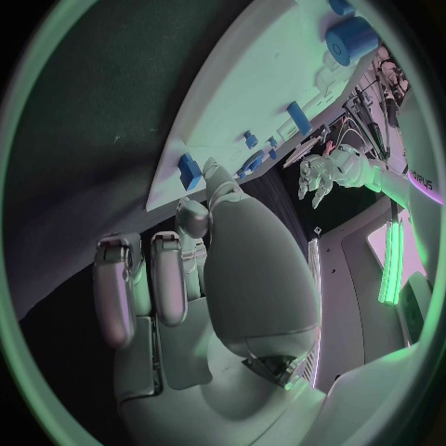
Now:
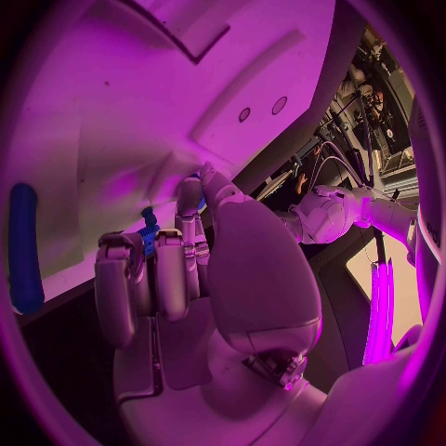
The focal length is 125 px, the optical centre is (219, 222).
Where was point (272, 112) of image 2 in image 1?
[325, 102]
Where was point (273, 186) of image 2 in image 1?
[301, 151]
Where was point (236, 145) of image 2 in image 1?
[310, 115]
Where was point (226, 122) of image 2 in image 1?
[313, 107]
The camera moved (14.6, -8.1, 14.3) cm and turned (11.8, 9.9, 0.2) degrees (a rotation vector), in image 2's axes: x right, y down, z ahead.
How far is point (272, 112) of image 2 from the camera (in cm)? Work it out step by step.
In image 1: (325, 102)
Lens distortion: too large to triangulate
Depth by eye ≈ 10.7 cm
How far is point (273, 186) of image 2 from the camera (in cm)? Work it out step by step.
In image 1: (301, 151)
Lens distortion: too large to triangulate
Depth by eye ≈ 146.7 cm
